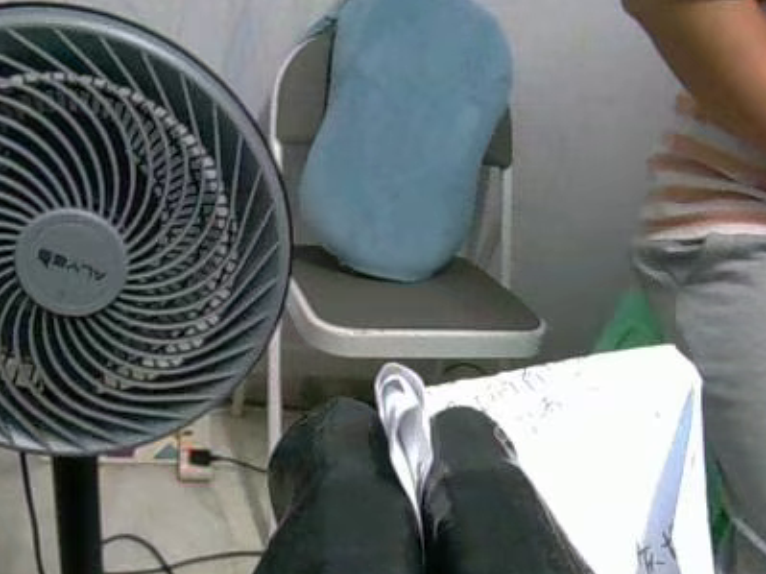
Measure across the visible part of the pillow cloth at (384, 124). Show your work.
True size ≈ 25.7 cm
Edges: (325, 113), (485, 145)
Size in the image = √((485 − 325)² + (145 − 113)²) = 163 px
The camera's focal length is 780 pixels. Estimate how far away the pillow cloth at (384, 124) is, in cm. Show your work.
Distance from the camera = focal length × true size ÷ size in the image = 780 × 25.7 ÷ 163 = 123.0 cm
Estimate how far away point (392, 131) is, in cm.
117.8
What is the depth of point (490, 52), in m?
1.20
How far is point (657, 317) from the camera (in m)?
0.86
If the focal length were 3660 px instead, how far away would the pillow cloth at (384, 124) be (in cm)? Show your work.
Distance from the camera = focal length × true size ÷ size in the image = 3660 × 25.7 ÷ 163 = 577.1 cm
